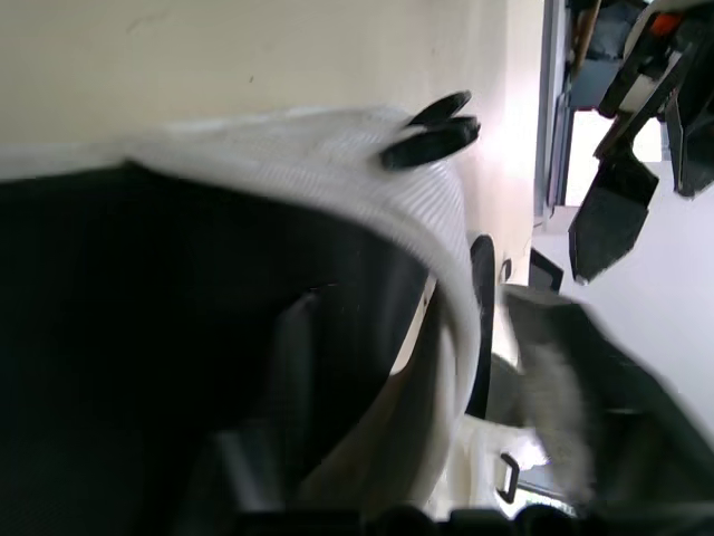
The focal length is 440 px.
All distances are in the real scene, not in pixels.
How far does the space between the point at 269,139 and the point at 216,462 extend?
7.9 cm

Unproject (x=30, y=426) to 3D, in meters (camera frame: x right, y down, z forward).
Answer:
(-0.058, 0.027, 0.077)

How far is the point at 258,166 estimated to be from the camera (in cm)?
10.3

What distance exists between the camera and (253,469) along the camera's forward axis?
84 millimetres

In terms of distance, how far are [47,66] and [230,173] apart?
0.129ft

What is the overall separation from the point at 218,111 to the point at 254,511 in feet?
0.32

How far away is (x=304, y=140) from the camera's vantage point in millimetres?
120

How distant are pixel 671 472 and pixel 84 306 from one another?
103 mm

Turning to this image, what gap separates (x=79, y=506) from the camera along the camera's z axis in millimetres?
83

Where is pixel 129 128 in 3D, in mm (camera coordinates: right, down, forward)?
(-47, -29, 90)

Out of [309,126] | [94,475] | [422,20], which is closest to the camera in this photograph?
[94,475]

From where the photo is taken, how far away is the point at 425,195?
0.12 meters

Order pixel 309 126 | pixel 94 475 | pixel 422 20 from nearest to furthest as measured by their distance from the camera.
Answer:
1. pixel 94 475
2. pixel 309 126
3. pixel 422 20

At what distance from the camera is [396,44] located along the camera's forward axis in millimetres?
188

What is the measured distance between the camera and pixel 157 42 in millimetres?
102

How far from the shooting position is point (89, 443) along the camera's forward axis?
0.273 feet

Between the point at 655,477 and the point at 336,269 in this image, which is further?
the point at 336,269

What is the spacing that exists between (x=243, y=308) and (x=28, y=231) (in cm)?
4.9

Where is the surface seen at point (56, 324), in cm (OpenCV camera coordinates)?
(-5.4, 0.9, 7.7)

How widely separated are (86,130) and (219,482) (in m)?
0.07

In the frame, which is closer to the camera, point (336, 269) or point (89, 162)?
point (89, 162)

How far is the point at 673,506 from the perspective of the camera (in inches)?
2.56
